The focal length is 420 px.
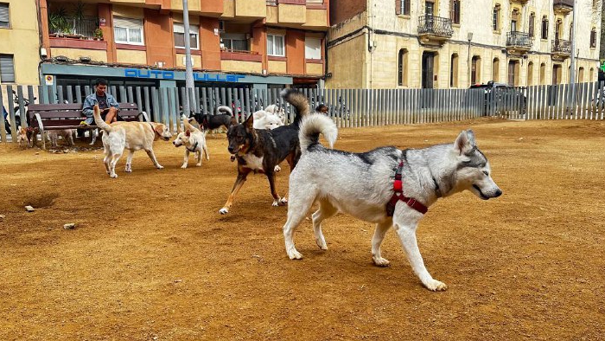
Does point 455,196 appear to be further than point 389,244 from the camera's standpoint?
Yes

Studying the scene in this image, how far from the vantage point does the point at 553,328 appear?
249cm

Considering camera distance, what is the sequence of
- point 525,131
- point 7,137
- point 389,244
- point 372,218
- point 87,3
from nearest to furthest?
1. point 372,218
2. point 389,244
3. point 7,137
4. point 525,131
5. point 87,3

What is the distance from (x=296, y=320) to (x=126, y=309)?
3.69ft

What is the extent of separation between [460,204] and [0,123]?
42.3 feet

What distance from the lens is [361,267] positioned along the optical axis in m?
3.47

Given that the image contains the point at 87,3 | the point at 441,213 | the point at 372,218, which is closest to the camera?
the point at 372,218

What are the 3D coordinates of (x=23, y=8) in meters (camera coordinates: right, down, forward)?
(-15.35, -8.92, 22.43)

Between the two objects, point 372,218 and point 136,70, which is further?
point 136,70

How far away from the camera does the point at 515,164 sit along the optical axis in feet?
28.4

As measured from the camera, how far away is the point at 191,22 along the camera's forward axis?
26.9 meters

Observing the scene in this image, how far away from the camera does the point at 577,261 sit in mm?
3475

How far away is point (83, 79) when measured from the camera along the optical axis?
24.1 m

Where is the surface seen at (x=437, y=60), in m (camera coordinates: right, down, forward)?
(10.38, -8.47, 32.64)

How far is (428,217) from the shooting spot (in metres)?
4.90

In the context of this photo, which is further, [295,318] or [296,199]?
[296,199]

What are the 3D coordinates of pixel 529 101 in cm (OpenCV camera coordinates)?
(1269, -384, 2395)

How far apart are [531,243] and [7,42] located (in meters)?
27.0

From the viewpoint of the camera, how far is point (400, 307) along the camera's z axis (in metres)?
2.74

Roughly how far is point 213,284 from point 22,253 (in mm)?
1997

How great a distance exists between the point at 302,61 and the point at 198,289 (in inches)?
1159

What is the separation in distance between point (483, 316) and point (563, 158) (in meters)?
8.08

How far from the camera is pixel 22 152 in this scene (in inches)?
439
